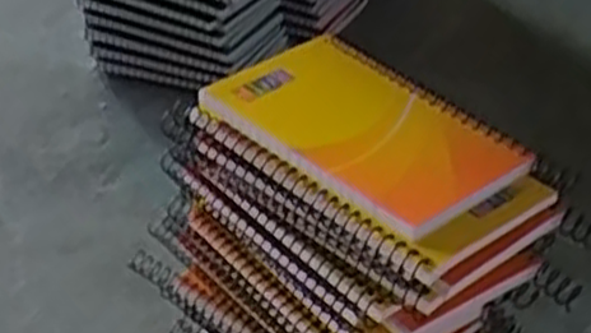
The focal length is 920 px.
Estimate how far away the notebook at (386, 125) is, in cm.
39.8
